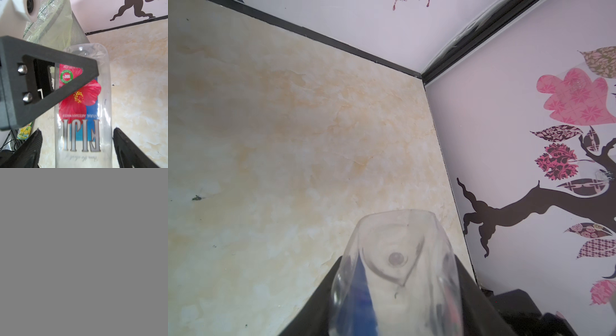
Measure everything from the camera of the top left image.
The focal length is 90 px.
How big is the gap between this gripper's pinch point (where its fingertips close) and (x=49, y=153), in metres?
0.411

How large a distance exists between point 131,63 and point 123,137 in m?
0.347

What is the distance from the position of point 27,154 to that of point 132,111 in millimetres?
309

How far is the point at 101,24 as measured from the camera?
55.4 centimetres

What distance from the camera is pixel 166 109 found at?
0.884ft

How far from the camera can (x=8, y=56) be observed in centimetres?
6.3

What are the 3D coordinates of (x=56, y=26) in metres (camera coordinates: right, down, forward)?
(-0.067, -0.134, 0.223)

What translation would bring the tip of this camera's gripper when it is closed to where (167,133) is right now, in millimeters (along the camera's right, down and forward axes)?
(210, 67, 156)

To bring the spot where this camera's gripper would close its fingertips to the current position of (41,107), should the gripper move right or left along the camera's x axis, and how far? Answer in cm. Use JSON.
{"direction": "left", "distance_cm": 2.6}

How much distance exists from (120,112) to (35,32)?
32.8 cm

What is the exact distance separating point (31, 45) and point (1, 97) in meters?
0.043

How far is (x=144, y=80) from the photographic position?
32.5 centimetres

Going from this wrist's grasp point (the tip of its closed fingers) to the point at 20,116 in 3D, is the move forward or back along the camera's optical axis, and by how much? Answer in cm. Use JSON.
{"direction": "back", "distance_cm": 2.9}

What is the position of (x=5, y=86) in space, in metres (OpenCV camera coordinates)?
(-0.057, 0.002, 0.064)

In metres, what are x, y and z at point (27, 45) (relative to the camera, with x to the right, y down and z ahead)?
(-0.045, -0.028, 0.070)

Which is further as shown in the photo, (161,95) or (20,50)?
(161,95)

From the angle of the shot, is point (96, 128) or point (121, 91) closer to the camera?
point (96, 128)

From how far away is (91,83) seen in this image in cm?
9.2

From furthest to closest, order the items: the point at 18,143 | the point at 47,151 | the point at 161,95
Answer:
the point at 18,143 → the point at 47,151 → the point at 161,95

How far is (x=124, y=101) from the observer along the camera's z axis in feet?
1.092

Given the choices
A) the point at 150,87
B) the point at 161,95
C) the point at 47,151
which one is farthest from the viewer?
the point at 47,151

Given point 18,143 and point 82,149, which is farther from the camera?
point 18,143

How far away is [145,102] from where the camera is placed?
301 mm

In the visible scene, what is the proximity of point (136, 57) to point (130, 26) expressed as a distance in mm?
192

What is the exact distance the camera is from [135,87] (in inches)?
13.07

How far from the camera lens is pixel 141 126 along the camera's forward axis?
283mm

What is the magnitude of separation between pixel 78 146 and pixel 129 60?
0.377m
